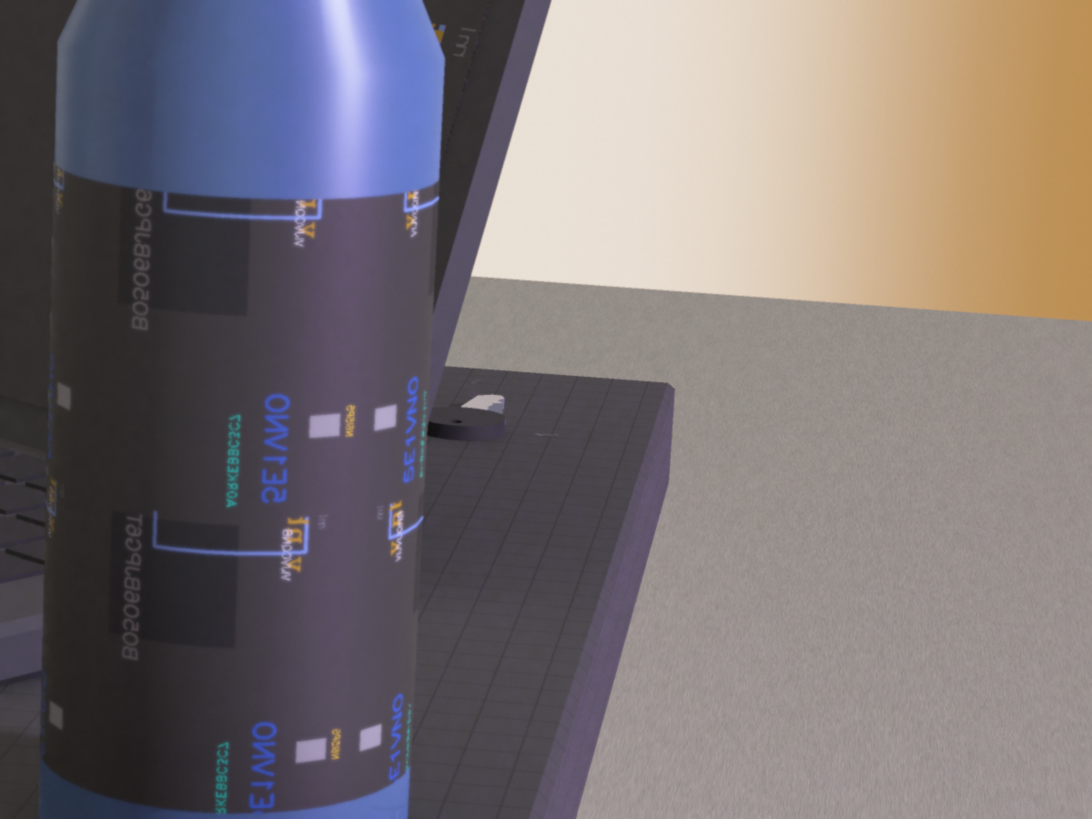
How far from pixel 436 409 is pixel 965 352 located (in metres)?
3.798

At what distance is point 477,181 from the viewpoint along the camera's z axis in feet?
2.209

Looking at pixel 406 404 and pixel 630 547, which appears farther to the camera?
pixel 630 547

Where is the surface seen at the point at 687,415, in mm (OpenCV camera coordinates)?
(174, 7, 4085)

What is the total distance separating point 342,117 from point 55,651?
0.096 metres

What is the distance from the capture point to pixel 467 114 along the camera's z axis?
677 millimetres

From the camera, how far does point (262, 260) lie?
480mm

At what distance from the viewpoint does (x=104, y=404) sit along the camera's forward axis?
49.0cm

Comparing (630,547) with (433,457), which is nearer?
(630,547)

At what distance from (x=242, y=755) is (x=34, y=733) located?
0.092m

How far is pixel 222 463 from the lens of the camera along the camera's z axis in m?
0.486

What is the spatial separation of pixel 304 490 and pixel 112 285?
0.041 metres

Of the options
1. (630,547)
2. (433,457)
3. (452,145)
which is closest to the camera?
(452,145)

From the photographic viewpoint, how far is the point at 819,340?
15.097 feet

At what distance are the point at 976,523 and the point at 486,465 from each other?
288.4 centimetres

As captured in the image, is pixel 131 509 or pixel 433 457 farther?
pixel 433 457

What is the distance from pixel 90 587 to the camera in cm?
49.8

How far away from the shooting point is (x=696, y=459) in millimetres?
3858

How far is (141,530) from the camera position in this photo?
0.490m

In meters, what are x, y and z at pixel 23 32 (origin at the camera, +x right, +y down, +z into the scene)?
(-0.120, -0.087, 0.762)

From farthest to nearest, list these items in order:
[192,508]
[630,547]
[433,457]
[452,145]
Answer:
[433,457] → [630,547] → [452,145] → [192,508]

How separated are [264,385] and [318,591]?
33 millimetres

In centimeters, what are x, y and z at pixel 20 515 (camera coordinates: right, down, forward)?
(-10.6, 2.1, 67.0)
